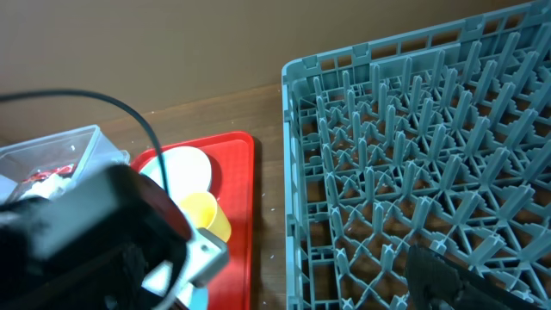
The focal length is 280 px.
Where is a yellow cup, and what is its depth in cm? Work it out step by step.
Location: (200, 206)
Edges: (190, 194), (227, 240)
Apparent span = √((227 − 190)² + (240 − 194)²) = 59 px
Physical span ≈ 9.5 cm
Depth = focal length × physical span ÷ apparent span = 280 × 9.5 ÷ 59 = 45.1 cm
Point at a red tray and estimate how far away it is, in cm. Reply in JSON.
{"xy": [228, 147], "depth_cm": 59.1}
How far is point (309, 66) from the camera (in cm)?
54.7
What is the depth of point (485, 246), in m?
0.300
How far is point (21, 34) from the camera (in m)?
0.588
